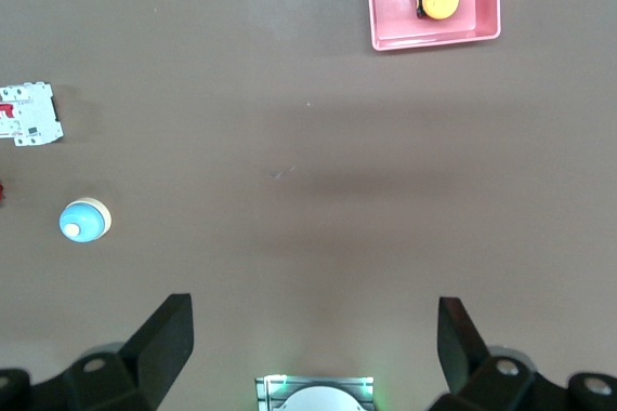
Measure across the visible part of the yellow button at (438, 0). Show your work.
Real size ~ 4.0 cm
Edge pixels: (421, 0), (458, 0)
Apparent size = 458 - 421 = 37 px
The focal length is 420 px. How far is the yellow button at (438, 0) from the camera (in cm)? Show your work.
Depth = focal length * real size / apparent size = 420 * 4.0 / 37 = 45.4 cm
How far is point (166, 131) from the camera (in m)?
0.581
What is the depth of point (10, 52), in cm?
55.5
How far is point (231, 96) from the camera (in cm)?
56.6
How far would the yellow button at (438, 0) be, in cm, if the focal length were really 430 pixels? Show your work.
Depth = focal length * real size / apparent size = 430 * 4.0 / 37 = 46.5 cm
